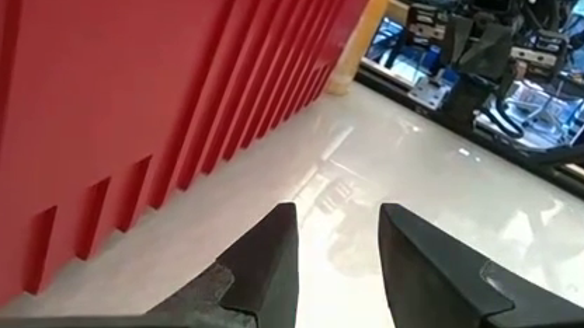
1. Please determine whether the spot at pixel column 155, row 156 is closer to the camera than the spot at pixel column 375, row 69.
yep
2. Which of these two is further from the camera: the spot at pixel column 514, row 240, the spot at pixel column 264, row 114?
the spot at pixel column 514, row 240
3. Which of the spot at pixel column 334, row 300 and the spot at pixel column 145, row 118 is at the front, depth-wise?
the spot at pixel column 145, row 118
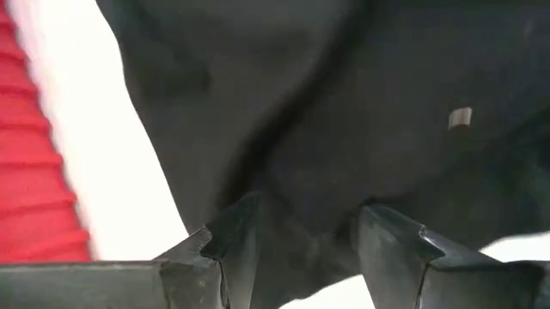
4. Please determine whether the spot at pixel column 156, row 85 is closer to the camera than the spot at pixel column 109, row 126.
yep
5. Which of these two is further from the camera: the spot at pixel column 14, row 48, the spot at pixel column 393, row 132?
the spot at pixel column 14, row 48
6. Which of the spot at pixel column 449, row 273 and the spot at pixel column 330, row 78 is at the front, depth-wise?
the spot at pixel column 449, row 273
